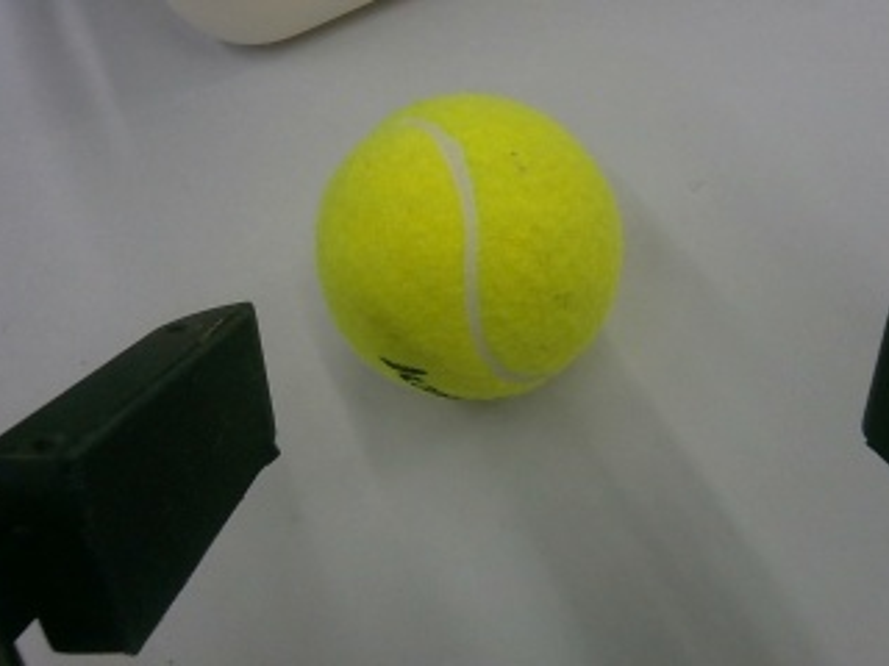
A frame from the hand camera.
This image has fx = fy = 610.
- Can you estimate how wide the tennis ball actually is? Round it.
- 6 cm
- The tennis ball is how far from the camera? Round it.
- 11 cm
